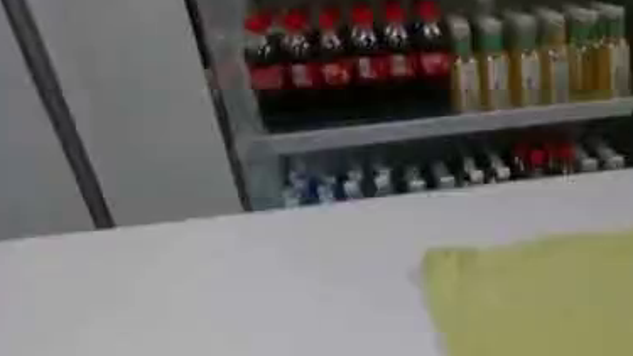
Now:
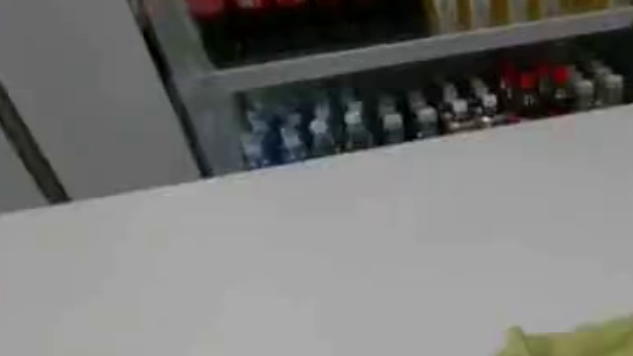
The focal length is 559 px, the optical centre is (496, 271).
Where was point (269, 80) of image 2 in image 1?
[312, 145]
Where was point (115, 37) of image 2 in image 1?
[182, 105]
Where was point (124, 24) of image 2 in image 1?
[196, 94]
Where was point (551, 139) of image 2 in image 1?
[537, 193]
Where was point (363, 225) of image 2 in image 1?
[383, 246]
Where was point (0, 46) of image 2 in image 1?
[87, 109]
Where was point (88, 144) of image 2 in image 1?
[145, 194]
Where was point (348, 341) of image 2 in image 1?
[365, 316]
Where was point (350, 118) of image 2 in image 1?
[379, 182]
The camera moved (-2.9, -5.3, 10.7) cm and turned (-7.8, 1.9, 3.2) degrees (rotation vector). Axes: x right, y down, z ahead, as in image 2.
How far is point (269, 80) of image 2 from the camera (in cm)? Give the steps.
Same point in image 1: (312, 145)
Lens distortion: small
Without the rotation = (312, 145) rotated by (7.8, -1.9, -3.2) degrees = (274, 72)
Shift in y = 72 − 80 = -8 px, too small to triangulate
Depth by eye ≈ 107.2 cm
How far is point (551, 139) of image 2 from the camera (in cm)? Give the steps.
Same point in image 1: (537, 193)
Lens distortion: small
Without the rotation = (537, 193) rotated by (7.8, -1.9, -3.2) degrees = (513, 112)
Shift in x = 513 − 551 = -38 px
Pixels from centre = 513 − 496 = 17 px
Depth = (focal length × move right − pixels from centre × move ahead) / shift = (559 × (-2.9) − 17 × 10.7) / (-38) = (-1621.1 − 181.9) / (-38) = -1803 / (-38) = 47.4 cm
